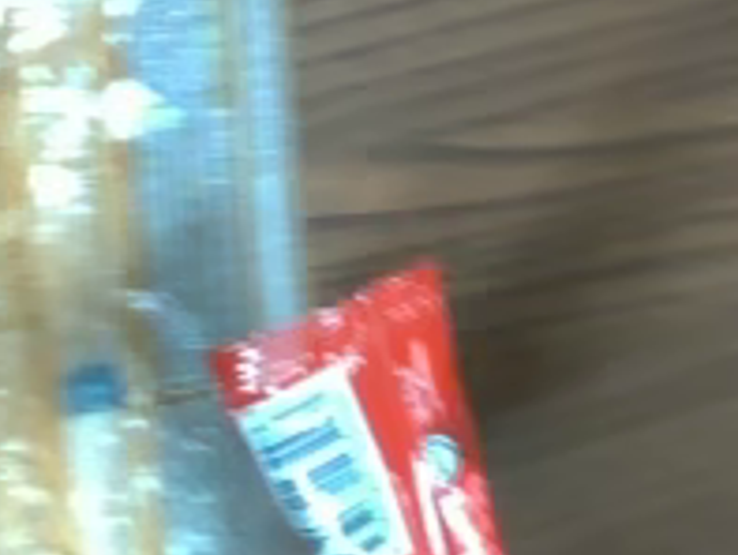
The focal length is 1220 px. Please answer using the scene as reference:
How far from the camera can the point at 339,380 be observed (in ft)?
0.60

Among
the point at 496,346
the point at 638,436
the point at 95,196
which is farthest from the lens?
the point at 638,436

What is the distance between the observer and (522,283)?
0.29 meters

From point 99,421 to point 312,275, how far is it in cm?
6.8

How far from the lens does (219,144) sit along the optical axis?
0.678 ft

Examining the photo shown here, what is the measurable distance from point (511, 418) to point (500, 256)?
0.04 m

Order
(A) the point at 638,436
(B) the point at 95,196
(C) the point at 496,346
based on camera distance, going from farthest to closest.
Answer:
(A) the point at 638,436, (C) the point at 496,346, (B) the point at 95,196

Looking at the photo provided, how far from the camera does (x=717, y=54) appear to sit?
311 millimetres

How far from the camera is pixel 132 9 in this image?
193 mm

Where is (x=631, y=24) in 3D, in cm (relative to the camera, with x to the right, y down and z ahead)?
(6.1, -5.9, 29.4)

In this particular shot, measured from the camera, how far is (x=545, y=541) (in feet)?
1.03

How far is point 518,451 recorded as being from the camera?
302mm

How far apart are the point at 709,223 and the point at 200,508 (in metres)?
0.16

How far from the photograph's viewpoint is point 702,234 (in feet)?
1.05

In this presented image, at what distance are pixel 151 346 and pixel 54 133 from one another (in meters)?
0.04

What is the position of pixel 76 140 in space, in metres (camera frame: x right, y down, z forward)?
(-0.048, -0.022, 0.194)

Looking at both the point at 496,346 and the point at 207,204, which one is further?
the point at 496,346

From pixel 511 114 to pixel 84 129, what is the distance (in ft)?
0.38

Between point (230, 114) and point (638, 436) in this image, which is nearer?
point (230, 114)

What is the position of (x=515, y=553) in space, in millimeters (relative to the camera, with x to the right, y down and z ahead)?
(36, 69, 308)

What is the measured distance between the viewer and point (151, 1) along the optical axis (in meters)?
0.19

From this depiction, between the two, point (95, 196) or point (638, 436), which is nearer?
point (95, 196)

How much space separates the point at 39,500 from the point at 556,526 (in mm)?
153
